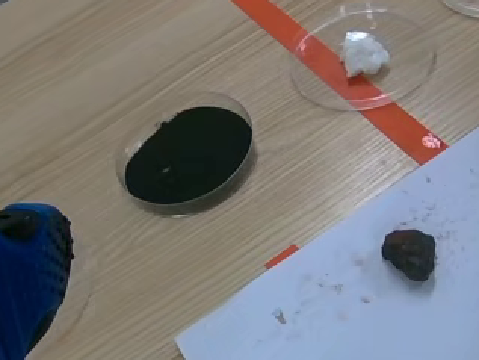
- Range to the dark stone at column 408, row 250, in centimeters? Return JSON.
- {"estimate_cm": 28.1}
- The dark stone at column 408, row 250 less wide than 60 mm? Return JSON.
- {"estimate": true}
